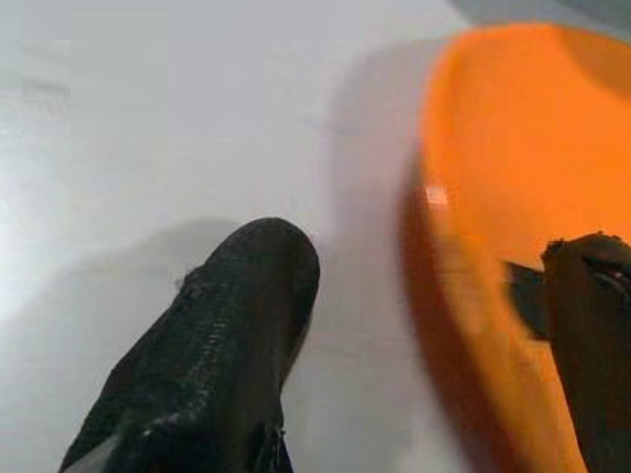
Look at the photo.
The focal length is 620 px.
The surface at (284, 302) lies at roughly 4 inches from the camera.
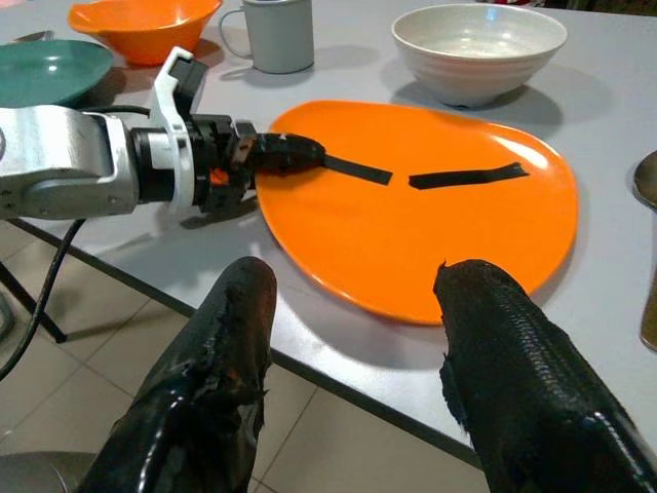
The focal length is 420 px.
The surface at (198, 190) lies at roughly 10 inches from the camera.
